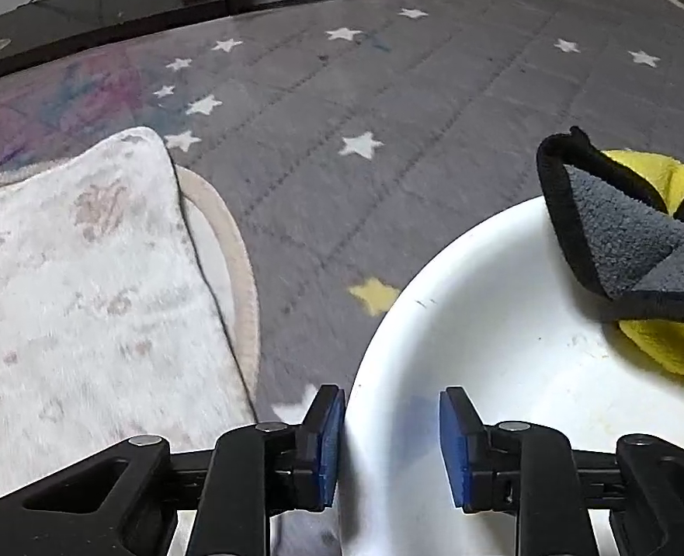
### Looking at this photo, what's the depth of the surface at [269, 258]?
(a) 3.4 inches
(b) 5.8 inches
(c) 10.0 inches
(c) 10.0 inches

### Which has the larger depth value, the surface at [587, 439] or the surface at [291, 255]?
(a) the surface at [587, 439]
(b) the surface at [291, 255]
(b) the surface at [291, 255]

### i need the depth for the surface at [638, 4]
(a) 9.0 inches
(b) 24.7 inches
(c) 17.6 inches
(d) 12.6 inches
(c) 17.6 inches

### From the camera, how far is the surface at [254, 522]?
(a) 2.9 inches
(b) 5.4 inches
(a) 2.9 inches

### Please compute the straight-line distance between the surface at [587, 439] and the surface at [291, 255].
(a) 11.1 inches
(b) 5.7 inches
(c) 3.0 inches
(b) 5.7 inches

